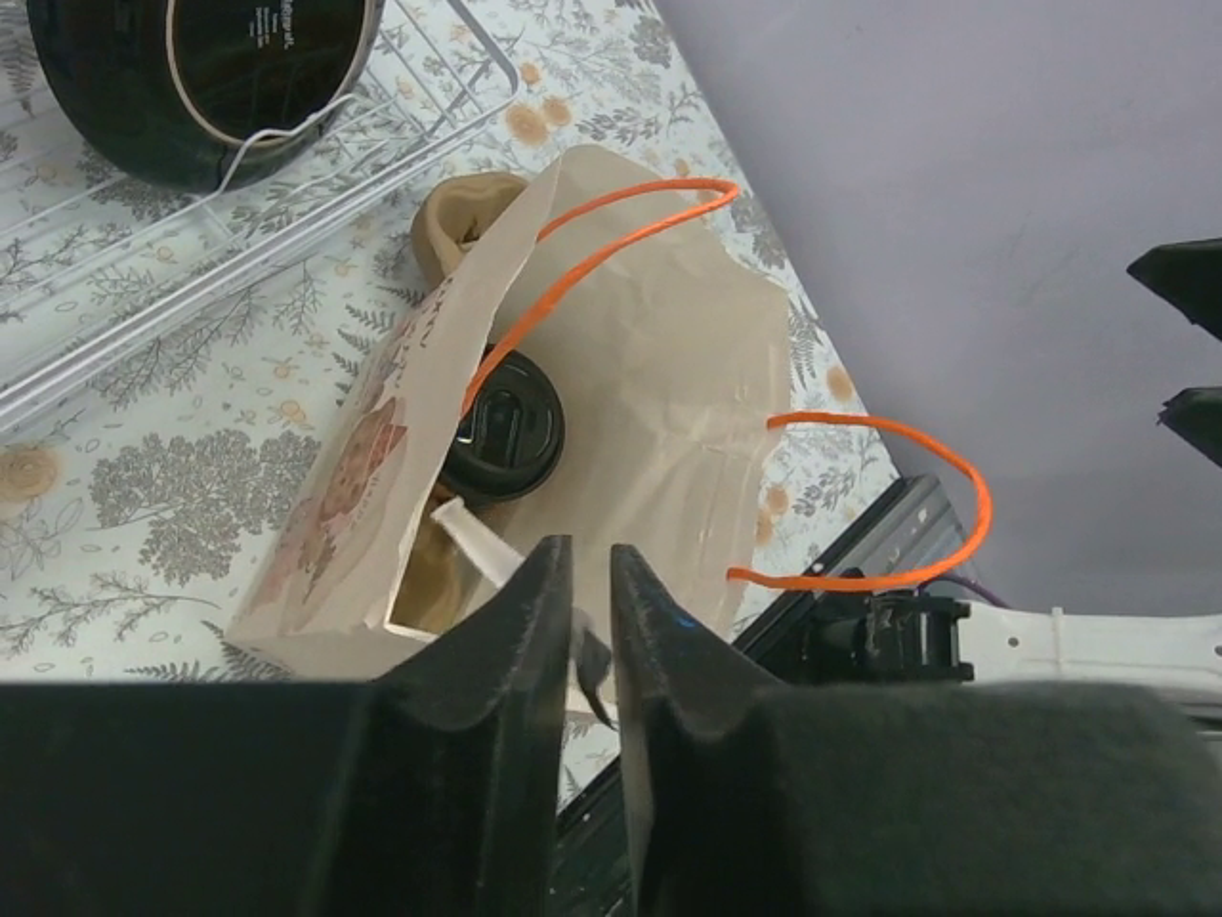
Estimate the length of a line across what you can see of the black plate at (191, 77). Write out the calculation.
True span ≈ 15.4 cm
Edges: (54, 96), (338, 96)
Span in the image = 338 - 54 = 284 px
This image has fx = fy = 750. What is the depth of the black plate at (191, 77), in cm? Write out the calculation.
Depth = focal length × true span / span in the image = 750 × 15.4 / 284 = 40.7 cm
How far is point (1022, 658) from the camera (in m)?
0.531
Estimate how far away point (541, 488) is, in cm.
43.8
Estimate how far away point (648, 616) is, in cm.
10.0
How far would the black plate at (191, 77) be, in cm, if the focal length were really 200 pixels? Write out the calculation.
Depth = focal length × true span / span in the image = 200 × 15.4 / 284 = 10.8 cm
